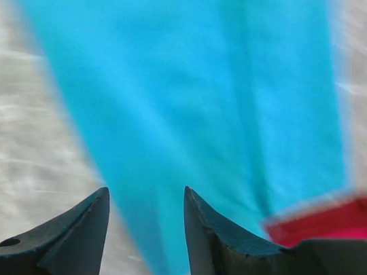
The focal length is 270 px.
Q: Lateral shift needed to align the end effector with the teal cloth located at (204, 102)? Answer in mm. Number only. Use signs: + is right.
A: 44
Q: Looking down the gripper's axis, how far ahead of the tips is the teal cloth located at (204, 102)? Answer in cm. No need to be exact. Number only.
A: 9
